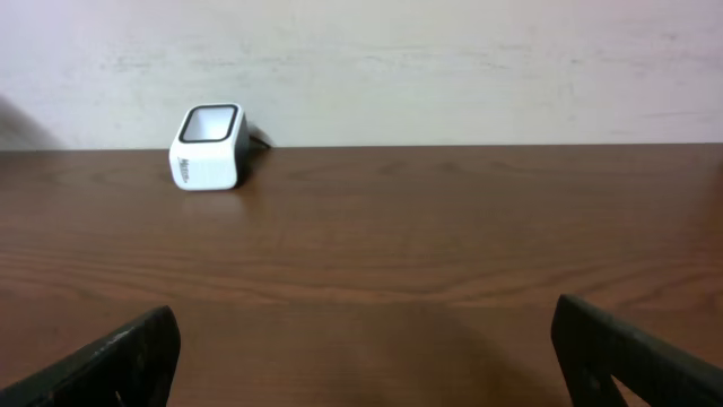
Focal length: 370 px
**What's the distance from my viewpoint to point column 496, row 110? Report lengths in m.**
0.566

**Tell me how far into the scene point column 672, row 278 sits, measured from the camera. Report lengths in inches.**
12.8

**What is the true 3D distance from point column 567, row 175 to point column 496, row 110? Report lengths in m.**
0.145

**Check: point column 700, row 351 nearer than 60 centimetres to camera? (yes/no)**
yes

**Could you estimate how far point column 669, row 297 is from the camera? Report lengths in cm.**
30.8

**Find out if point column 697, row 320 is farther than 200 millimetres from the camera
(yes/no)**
yes

